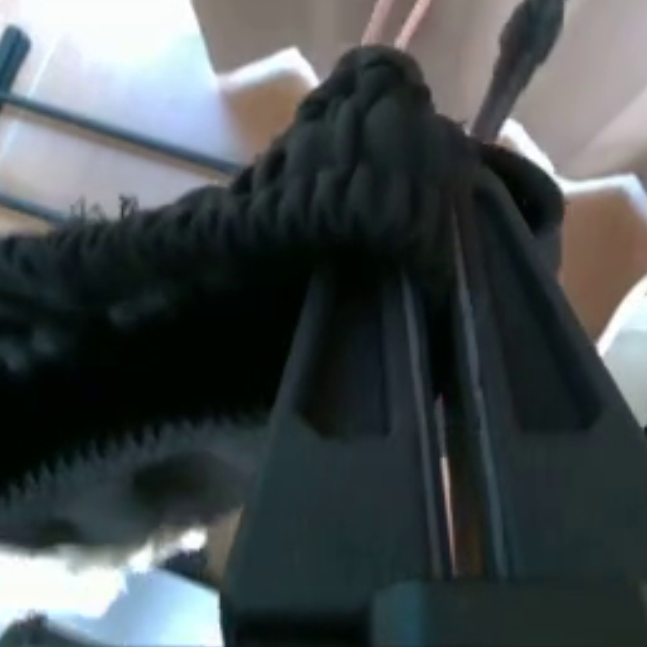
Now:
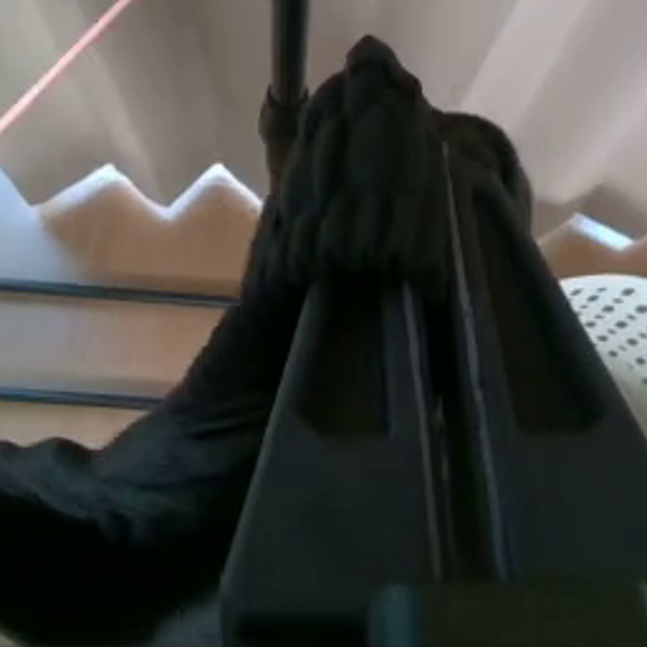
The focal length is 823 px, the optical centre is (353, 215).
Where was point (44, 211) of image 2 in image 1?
[225, 82]
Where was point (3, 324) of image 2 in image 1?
[166, 186]
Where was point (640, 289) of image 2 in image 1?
out of view
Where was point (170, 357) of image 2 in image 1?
hidden
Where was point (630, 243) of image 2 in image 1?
out of view
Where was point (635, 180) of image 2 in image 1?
out of view
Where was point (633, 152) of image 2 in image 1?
out of view
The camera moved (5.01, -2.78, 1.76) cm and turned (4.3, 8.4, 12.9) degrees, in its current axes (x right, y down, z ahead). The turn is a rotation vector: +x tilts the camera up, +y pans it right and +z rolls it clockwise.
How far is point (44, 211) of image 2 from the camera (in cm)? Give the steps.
Match in image 1: (225, 82)
Lens distortion: small
Corrected for the turn = (225, 82) rotated by (-4.3, -8.4, -12.9) degrees = (79, 187)
Disparity in x = 79 − 44 = 35 px
Pixels from centre = 79 − 353 = -274 px
Depth = (focal length × move right − pixels from centre × move ahead) ÷ disparity = (823 × 5.01 − (-274) × 1.76) ÷ 35 = (4123.23 − (-482.24)) ÷ 35 = 4605.47 ÷ 35 = 131.6 cm
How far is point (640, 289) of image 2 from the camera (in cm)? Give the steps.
Match in image 1: out of view, so can't triangulate
Depth by eye ≈ 105.2 cm
